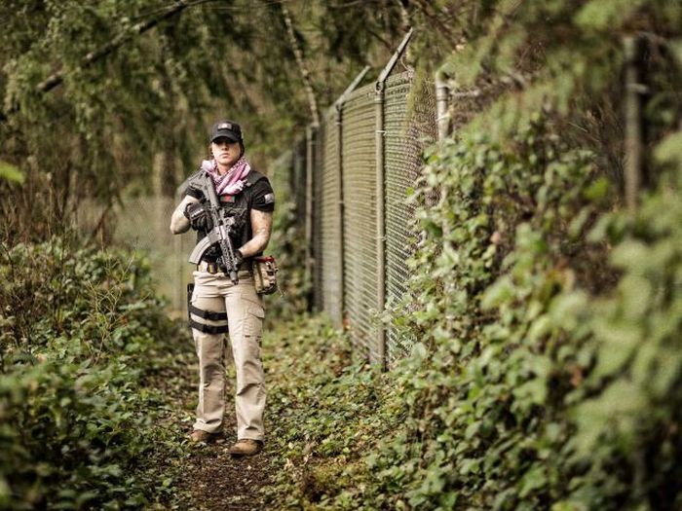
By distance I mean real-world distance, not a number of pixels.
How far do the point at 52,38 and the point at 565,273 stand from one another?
1276cm

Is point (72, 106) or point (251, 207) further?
point (72, 106)

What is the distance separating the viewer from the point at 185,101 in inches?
910

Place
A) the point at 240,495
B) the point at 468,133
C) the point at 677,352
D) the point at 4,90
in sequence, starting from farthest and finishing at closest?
the point at 4,90, the point at 240,495, the point at 468,133, the point at 677,352

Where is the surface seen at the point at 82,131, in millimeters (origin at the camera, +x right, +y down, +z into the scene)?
(-2999, -1434, 21437)

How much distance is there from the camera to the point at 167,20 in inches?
828

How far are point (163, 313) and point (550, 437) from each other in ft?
45.7

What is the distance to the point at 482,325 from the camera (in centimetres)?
881

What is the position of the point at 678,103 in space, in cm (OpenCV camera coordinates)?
(122, -55, 668)

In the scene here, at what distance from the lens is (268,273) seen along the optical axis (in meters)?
12.5

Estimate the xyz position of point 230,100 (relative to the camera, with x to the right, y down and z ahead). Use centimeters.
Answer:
(-137, -191, 2284)

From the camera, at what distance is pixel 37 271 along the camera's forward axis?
14828mm

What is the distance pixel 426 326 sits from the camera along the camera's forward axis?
33.1 ft

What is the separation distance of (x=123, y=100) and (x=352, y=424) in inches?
409

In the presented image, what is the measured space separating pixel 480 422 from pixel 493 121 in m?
1.40

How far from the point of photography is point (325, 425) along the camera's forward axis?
41.1ft

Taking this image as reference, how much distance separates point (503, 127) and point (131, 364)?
28.3 feet

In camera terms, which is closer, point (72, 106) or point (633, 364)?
point (633, 364)

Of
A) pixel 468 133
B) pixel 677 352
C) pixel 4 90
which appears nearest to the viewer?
pixel 677 352

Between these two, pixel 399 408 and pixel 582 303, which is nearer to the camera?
pixel 582 303

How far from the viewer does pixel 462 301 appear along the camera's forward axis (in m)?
8.80

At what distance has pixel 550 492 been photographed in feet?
24.2

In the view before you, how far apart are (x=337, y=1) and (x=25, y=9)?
343 cm
